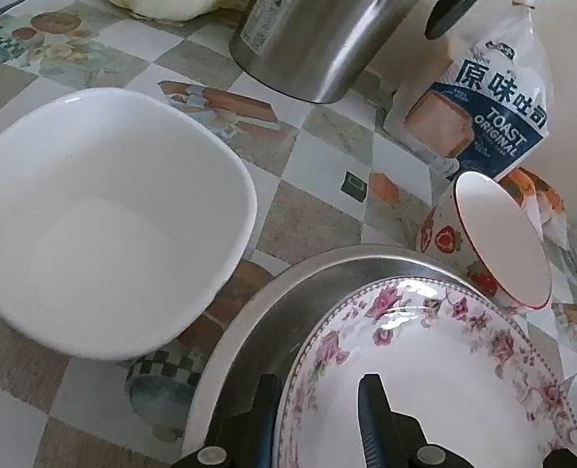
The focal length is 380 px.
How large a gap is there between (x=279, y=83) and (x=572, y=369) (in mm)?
416

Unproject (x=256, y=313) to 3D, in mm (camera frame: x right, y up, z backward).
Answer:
(-11, -28, -128)

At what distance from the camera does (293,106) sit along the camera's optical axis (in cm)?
30.6

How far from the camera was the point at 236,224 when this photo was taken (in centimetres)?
13.9

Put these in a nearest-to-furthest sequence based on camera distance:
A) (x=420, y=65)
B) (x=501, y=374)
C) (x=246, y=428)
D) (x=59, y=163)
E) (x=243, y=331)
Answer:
(x=246, y=428), (x=243, y=331), (x=59, y=163), (x=501, y=374), (x=420, y=65)

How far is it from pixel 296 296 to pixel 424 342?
7.5cm

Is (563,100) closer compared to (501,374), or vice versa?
(501,374)

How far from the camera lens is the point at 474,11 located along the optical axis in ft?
0.95

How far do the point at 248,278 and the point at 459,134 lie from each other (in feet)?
0.80

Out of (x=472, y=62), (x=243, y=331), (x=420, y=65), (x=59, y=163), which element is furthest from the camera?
(x=420, y=65)

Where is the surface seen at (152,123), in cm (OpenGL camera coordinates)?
(-6.1, 5.1, -15.4)

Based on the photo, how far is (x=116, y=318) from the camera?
0.16m

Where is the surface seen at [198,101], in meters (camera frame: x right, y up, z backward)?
(-0.067, 0.099, -0.259)

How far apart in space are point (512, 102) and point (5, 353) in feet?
1.28

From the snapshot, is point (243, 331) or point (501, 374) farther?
point (501, 374)

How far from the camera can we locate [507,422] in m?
0.16

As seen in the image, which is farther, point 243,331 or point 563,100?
point 563,100

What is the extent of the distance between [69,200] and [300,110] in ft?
0.66

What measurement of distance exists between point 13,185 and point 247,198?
0.10 metres

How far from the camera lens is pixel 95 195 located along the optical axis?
0.18 m

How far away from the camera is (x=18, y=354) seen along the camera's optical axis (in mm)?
127

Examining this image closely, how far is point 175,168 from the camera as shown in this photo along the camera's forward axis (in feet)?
0.52

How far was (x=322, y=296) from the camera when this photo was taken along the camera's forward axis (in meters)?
0.14
